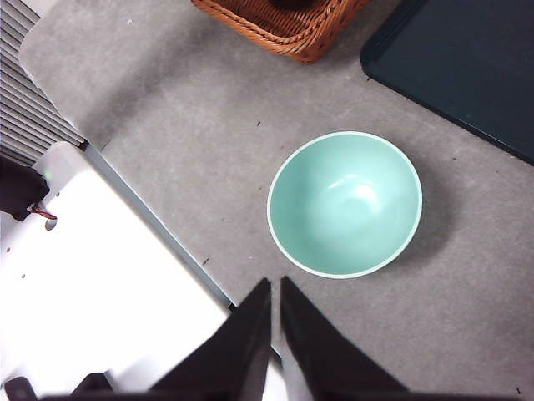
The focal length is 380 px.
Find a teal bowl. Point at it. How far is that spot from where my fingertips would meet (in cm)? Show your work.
Where the fingertips would meet: pixel (276, 289), depth ~ 12.3 cm
Teal bowl: pixel (345, 200), depth ~ 34.6 cm
Ahead = object depth - fingertip depth = 34.6 - 12.3 = 22.3 cm
Right of the fingertips ~ 6.5 cm
Down from the fingertips ~ -2.8 cm
Straight-line distance = sqrt(ahead**2 + right**2 + down**2) = sqrt(22.3**2 + 6.5**2 + (-2.8)**2) = 23.4 cm
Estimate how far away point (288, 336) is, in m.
0.099
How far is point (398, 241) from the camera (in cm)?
27.8
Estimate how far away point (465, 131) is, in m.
0.332
